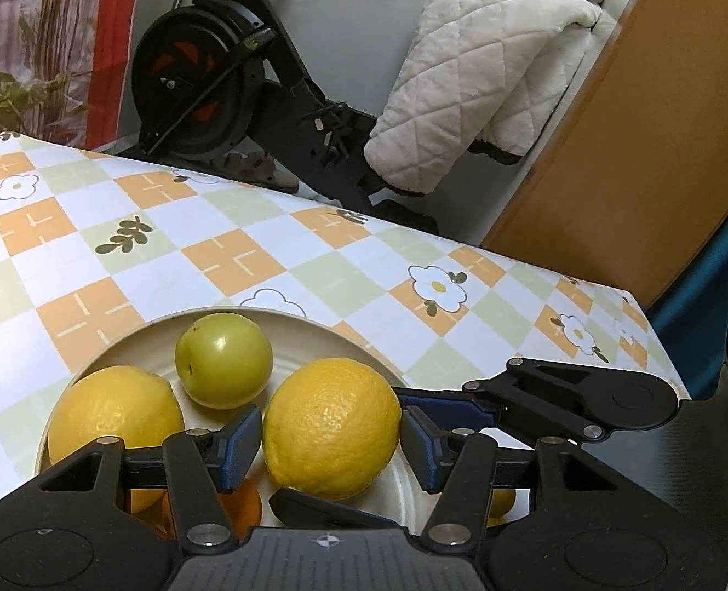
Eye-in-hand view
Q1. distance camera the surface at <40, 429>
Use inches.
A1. 5.6

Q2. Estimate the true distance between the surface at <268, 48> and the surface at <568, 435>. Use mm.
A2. 1025

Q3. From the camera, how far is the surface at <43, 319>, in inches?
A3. 7.1

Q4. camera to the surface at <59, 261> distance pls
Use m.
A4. 0.211

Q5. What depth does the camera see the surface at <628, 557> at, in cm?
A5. 4.4

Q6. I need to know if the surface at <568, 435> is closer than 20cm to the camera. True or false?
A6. true

